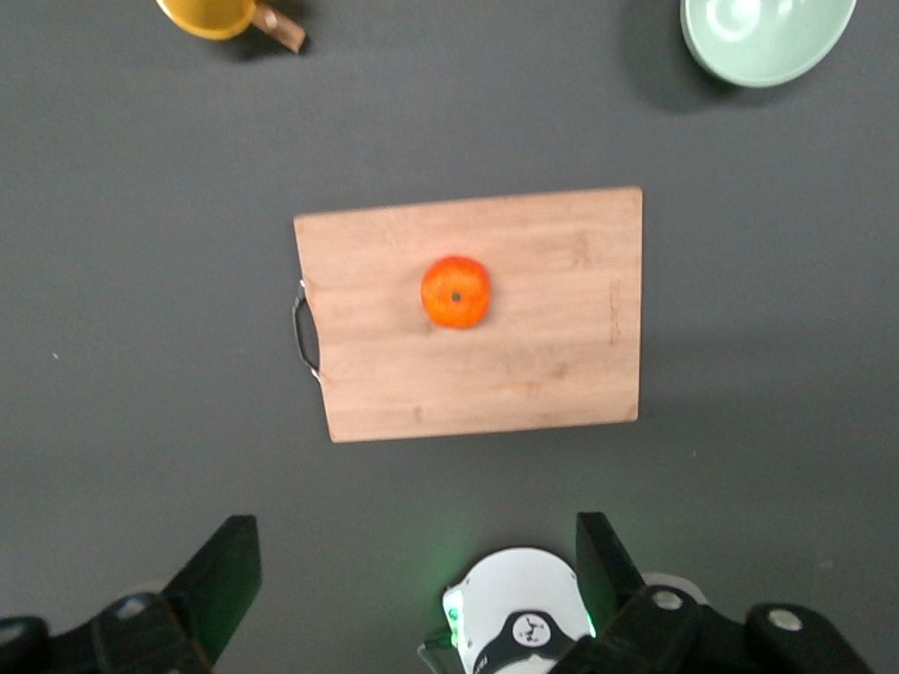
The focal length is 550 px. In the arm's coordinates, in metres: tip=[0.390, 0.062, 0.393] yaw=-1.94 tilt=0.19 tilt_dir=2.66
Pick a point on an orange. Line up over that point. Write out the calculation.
Orange: at (457, 294)
Spot straight below the gripper: (449, 309)
Error right in the image ≈ 0.007 m
Error up in the image ≈ 0.013 m
Image right, in the arm's axes = (cos(yaw), sin(yaw)) = (cos(-1.94), sin(-1.94)) = (-0.361, -0.933)
Image up, in the arm's axes = (-sin(yaw), cos(yaw)) = (0.933, -0.361)
Move = error right * image right + error up * image up = 0.007 * (-0.361, -0.933) + 0.013 * (0.933, -0.361) = (0.010, -0.011) m
New position = tip + move = (0.390, 0.062) + (0.010, -0.011) = (0.400, 0.051) m
Length of the move = sqrt(0.010^2 + (-0.011)^2) = 0.015 m
Lined up before moving (within 0.02 m)? 0.015 < 0.02, so yes
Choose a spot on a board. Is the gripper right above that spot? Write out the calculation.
Board: at (562, 381)
Spot straight below the gripper: (449, 309)
Error right in the image ≈ 0.114 m
Error up in the image ≈ -0.091 m
Image right, in the arm's axes = (cos(yaw), sin(yaw)) = (cos(-1.94), sin(-1.94)) = (-0.361, -0.933)
Image up, in the arm's axes = (-sin(yaw), cos(yaw)) = (0.933, -0.361)
Move = error right * image right + error up * image up = 0.114 * (-0.361, -0.933) + (-0.091) * (0.933, -0.361) = (-0.126, -0.074) m
New position = tip + move = (0.390, 0.062) + (-0.126, -0.074) = (0.264, -0.012) m
Length of the move = sqrt((-0.126)^2 + (-0.074)^2) = 0.146 m
Lined up (within 0.02 m)? 0.146 >= 0.02, so no
